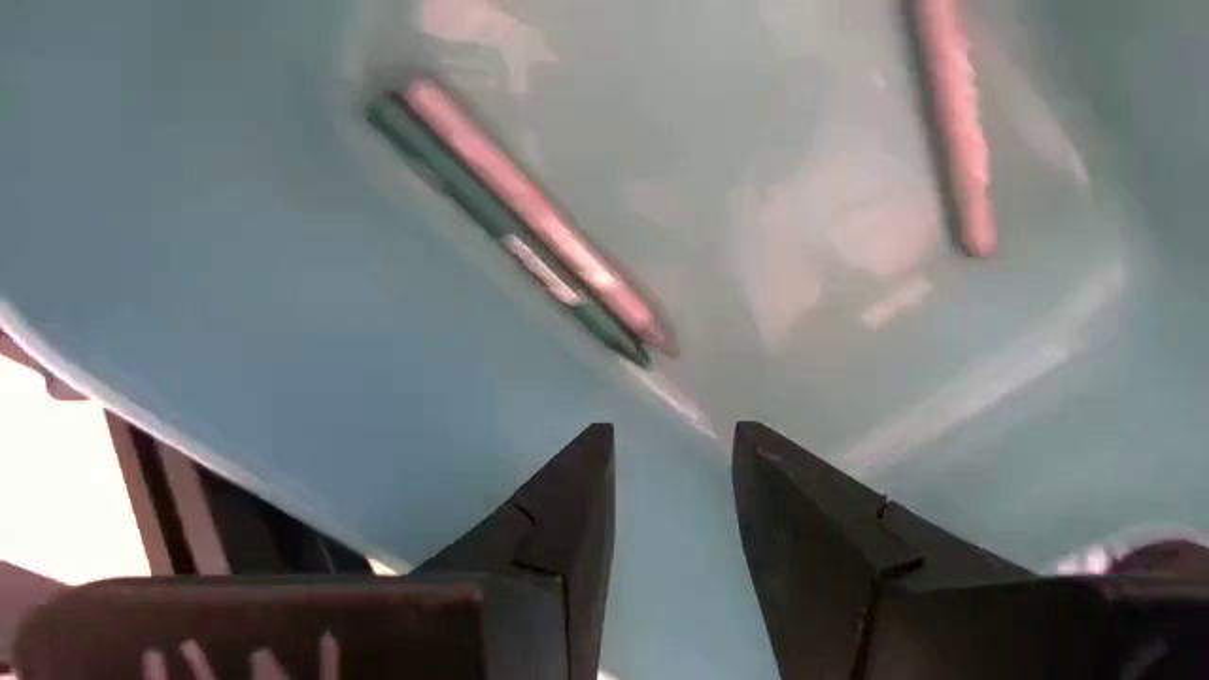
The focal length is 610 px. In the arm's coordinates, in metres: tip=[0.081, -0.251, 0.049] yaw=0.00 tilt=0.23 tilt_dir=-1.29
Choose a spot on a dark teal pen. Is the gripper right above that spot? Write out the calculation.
Dark teal pen: pixel (388, 114)
Where the gripper would land: (636, 304)
Gap right in the picture ≈ -0.054 m
Gap up in the picture ≈ 0.047 m
Picture right, in the arm's axes = (cos(yaw), sin(yaw)) = (cos(0.00), sin(0.00)) = (1.000, 0.000)
Picture up, in the arm's axes = (-sin(yaw), cos(yaw)) = (0.000, 1.000)
Move = gap right × picture right + gap up × picture up = -0.054 × (1.000, 0.000) + 0.047 × (0.000, 1.000) = (-0.054, 0.047) m
New position = tip + move = (0.081, -0.251) + (-0.054, 0.047) = (0.027, -0.204) m
Distance to move = √((-0.054)² + 0.047²) = 0.072 m
Lined up (within 0.02 m)? 0.072 ≥ 0.02, so no
